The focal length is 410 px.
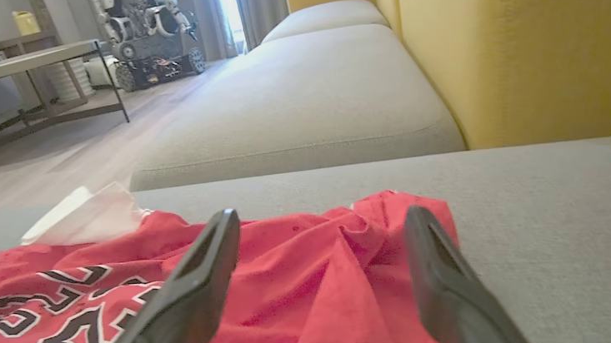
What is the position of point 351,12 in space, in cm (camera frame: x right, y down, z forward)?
(22.6, -78.3, 204.1)

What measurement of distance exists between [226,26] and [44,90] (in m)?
1.545

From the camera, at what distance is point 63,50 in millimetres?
2115

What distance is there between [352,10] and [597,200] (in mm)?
1994

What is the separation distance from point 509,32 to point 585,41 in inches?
3.40

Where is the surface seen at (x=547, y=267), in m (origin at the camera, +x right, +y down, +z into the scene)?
(0.145, 0.058, 0.239)

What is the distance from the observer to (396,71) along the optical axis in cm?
84.2

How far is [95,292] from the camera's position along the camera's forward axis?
10.48 inches

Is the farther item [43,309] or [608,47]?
[608,47]

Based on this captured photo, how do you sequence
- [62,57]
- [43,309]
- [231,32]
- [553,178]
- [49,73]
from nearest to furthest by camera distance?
[43,309] < [553,178] < [62,57] < [49,73] < [231,32]

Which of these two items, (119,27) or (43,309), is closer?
(43,309)

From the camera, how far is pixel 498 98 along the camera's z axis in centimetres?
54.1

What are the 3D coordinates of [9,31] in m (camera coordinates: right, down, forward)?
(-2.087, -0.991, 2.939)

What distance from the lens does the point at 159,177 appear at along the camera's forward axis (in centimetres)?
67.0

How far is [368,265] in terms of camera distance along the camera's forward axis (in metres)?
0.241

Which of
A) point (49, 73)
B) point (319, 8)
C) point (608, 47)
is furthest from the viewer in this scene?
point (49, 73)

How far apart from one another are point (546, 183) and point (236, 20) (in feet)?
12.218

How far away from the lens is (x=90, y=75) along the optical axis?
11.512 ft

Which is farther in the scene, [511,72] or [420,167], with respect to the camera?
[511,72]

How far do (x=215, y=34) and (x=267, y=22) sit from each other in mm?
485

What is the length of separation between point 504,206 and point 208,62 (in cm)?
377.1

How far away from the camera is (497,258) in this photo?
0.253m

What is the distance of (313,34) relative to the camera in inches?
57.71
